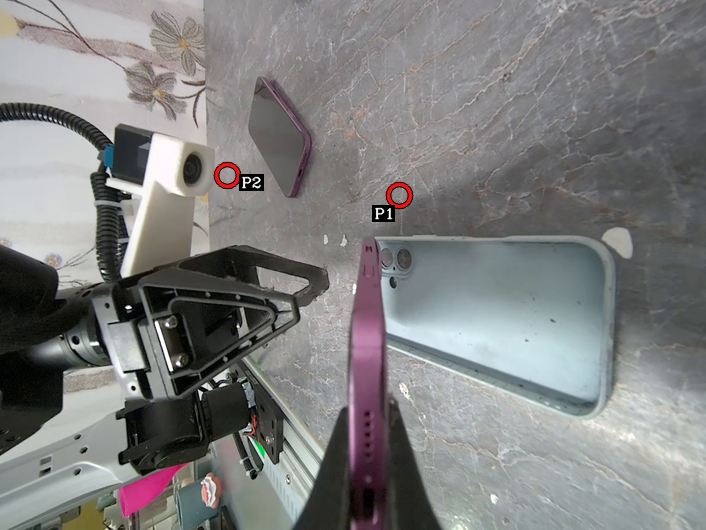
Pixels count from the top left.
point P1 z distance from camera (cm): 20.9
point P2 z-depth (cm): 52.5
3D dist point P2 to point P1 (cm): 41.5
